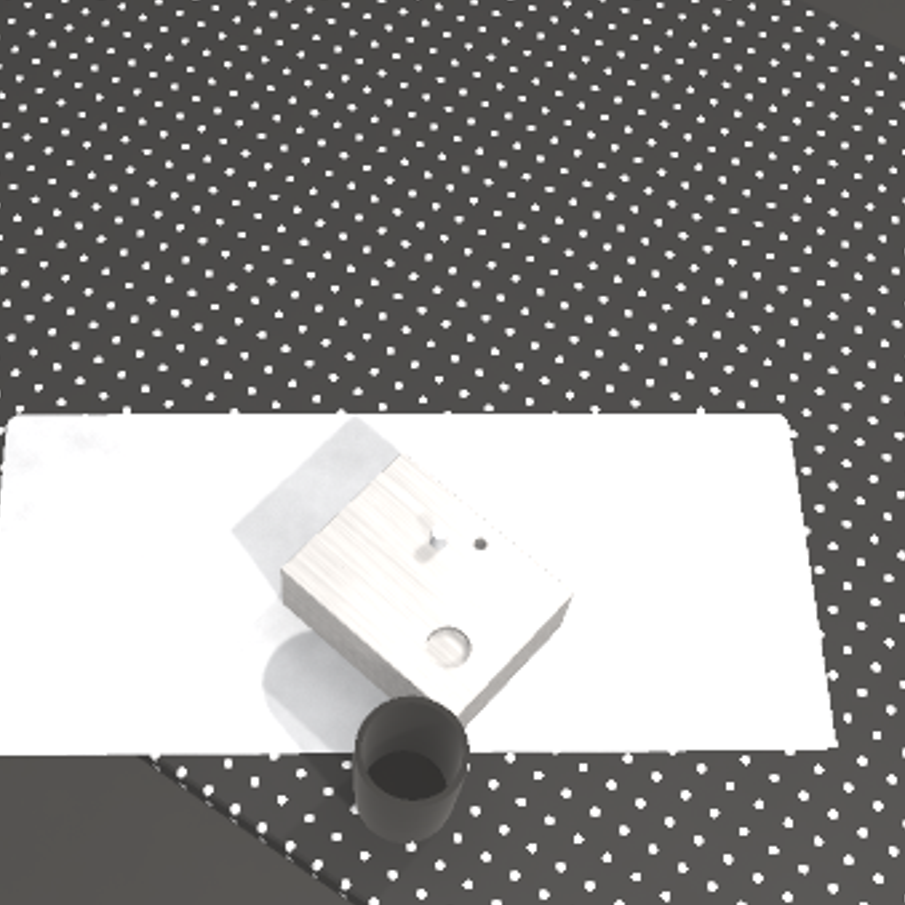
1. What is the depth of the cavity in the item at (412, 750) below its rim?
80mm.
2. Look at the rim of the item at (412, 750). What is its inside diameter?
50mm.
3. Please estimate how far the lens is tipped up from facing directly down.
28 deg.
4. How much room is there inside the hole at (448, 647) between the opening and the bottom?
6mm.
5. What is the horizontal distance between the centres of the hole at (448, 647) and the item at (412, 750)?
70mm.
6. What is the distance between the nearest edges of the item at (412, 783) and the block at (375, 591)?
7mm.
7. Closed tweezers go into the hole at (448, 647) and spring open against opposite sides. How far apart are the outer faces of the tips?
24mm.
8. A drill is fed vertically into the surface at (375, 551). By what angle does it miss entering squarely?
0 deg.
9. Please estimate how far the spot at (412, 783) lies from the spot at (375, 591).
107mm.
